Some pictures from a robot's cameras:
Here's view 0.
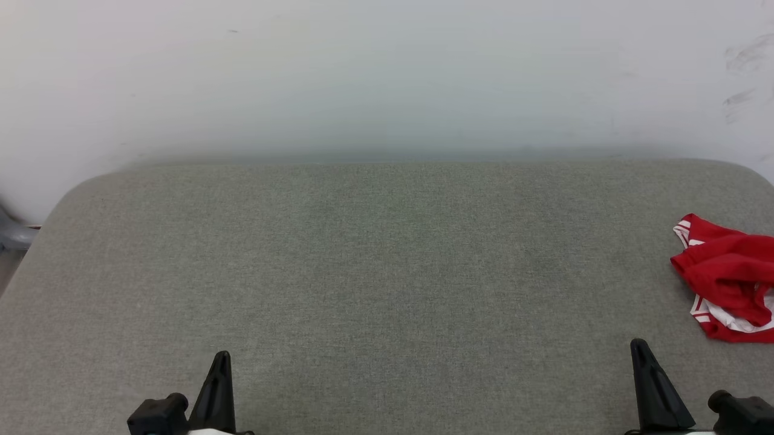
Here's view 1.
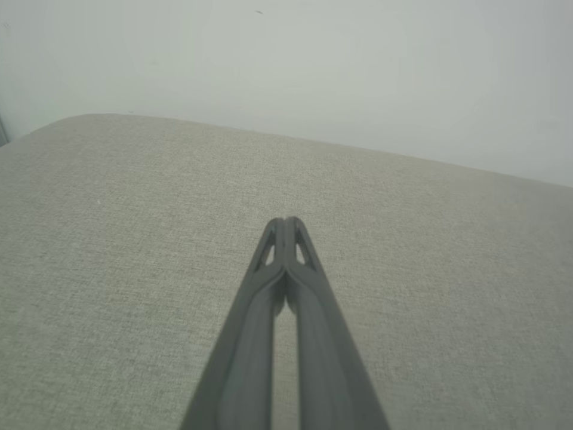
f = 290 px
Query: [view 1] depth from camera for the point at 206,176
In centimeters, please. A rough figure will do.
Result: 33 cm
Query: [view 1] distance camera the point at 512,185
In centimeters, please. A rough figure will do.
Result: 43 cm
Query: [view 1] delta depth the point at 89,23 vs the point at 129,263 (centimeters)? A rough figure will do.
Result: 33 cm
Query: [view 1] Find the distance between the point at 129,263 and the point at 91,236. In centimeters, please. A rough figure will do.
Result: 5 cm
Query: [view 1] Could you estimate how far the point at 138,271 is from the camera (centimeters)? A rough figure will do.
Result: 22 cm
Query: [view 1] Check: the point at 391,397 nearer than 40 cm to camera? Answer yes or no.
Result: yes
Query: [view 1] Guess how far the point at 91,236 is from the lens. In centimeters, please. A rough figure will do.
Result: 24 cm
